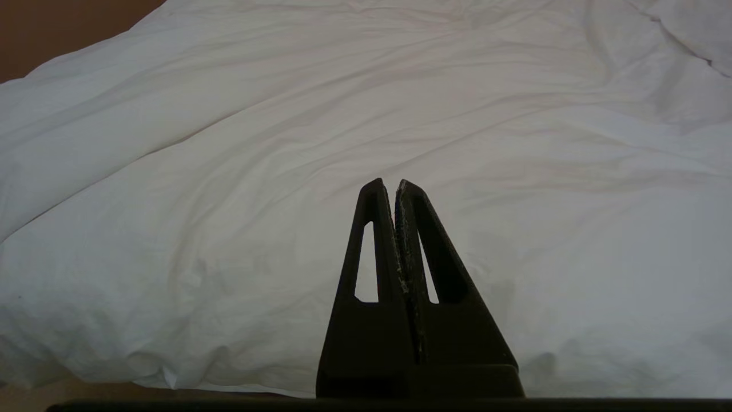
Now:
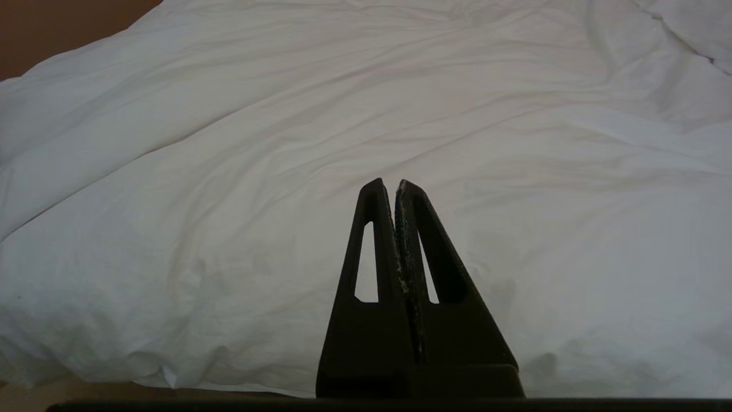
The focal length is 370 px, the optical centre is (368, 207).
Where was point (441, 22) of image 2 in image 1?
[440, 23]
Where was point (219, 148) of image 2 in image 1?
[220, 149]
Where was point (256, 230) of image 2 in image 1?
[256, 230]
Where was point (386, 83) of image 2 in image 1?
[386, 85]
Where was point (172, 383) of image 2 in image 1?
[172, 384]
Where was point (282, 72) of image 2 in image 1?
[282, 74]
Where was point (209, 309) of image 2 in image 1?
[209, 309]
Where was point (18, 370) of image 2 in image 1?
[18, 370]
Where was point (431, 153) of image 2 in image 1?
[431, 154]
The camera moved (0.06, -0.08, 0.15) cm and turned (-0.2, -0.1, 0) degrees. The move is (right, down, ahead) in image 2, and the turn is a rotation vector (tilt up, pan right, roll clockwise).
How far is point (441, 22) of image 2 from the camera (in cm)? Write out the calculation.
In image 1: (440, 23)
Lens distortion: small
Corrected for the turn = (440, 23) rotated by (0.2, 0.1, 0) degrees = (441, 21)
Disparity in y = 21 − 22 = -1 px, too small to triangulate
Estimated depth ≈ 84.7 cm
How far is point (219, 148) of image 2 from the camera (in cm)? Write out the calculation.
In image 1: (220, 149)
Lens distortion: small
Corrected for the turn = (220, 149) rotated by (0.2, 0.1, 0) degrees = (221, 148)
Disparity in x = 221 − 219 = 2 px, too small to triangulate
Estimated depth ≈ 46.3 cm
